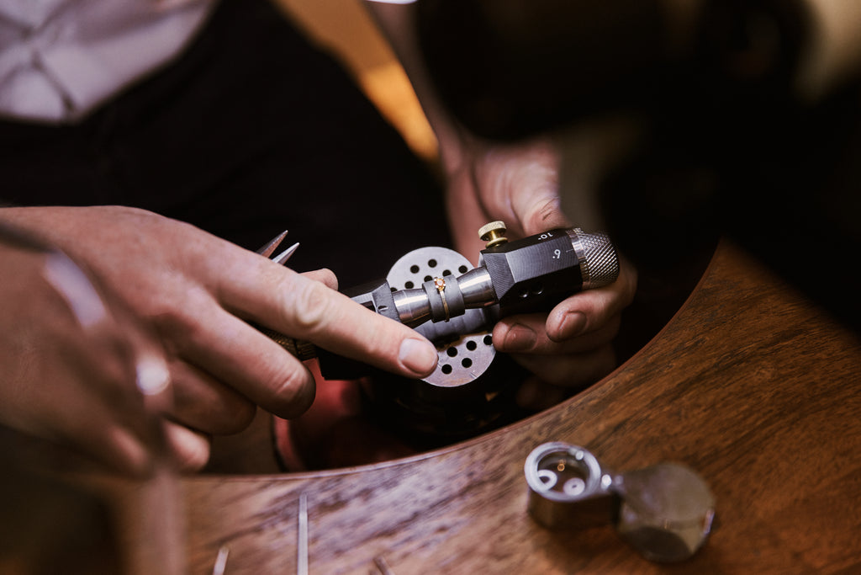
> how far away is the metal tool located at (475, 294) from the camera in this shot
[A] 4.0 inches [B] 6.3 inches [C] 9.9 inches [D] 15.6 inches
[C] 9.9 inches
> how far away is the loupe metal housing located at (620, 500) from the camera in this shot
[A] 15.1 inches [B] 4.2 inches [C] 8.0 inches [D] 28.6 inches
[C] 8.0 inches
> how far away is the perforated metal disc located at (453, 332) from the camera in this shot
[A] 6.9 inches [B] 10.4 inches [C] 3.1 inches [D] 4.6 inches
[B] 10.4 inches
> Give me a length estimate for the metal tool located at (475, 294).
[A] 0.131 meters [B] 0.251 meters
[A] 0.131 meters
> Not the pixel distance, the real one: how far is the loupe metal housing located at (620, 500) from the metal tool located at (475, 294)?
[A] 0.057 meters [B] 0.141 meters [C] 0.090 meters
[C] 0.090 meters
